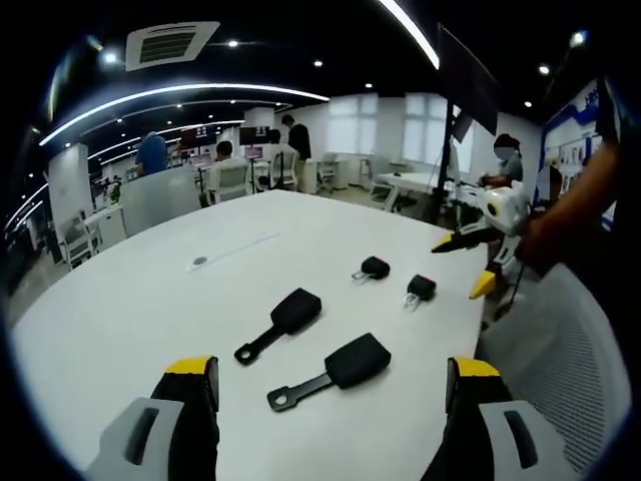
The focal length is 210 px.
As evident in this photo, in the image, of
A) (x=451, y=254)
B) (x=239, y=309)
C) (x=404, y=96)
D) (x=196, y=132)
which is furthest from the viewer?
(x=404, y=96)

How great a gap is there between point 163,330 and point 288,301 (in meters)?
0.24

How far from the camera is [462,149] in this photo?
2.70 meters

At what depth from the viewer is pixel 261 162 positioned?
3.19 metres

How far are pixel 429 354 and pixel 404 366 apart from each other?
45 millimetres

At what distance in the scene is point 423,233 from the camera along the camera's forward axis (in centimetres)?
64.4

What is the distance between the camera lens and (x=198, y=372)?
73 millimetres

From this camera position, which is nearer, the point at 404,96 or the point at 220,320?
the point at 220,320

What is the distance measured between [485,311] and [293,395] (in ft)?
1.20

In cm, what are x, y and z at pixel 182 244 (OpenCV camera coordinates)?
(-48.2, -4.5, 56.6)

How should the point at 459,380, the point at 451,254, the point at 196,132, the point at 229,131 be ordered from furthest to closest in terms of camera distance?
the point at 229,131
the point at 196,132
the point at 451,254
the point at 459,380

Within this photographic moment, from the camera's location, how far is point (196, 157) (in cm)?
283.2

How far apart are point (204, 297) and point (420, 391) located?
1.301 ft

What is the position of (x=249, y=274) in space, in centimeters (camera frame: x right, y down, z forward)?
(-17.6, 3.5, 43.4)

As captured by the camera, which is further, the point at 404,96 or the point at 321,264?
the point at 404,96

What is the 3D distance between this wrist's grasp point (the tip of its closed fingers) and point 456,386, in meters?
0.07

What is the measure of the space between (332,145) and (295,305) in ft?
15.94

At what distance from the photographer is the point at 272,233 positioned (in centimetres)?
62.4

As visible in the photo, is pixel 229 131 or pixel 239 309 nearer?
pixel 239 309

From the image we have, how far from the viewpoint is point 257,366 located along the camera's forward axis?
24.3 centimetres

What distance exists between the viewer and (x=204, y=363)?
81mm

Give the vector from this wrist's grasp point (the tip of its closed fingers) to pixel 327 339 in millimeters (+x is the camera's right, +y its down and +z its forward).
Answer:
(-10, 59, 176)

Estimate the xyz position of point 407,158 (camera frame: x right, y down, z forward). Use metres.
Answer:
(1.409, -1.842, 3.468)

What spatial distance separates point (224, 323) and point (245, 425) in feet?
0.58

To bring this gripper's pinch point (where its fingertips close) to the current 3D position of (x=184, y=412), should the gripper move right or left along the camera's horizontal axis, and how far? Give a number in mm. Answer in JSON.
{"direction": "left", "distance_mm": 57}

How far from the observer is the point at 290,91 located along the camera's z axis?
3722 millimetres

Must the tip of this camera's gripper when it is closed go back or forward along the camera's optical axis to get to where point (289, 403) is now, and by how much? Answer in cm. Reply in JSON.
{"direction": "forward", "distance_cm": 8.2}
